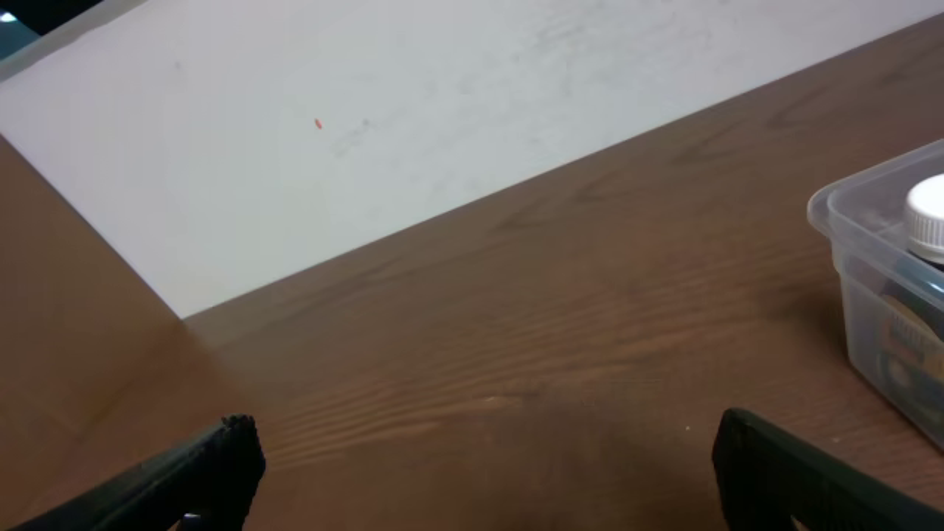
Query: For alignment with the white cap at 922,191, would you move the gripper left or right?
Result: right
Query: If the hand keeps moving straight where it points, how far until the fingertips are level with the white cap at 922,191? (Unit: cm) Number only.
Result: 9
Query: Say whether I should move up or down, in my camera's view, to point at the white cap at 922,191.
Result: up
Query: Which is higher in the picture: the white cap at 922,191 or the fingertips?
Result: the white cap at 922,191
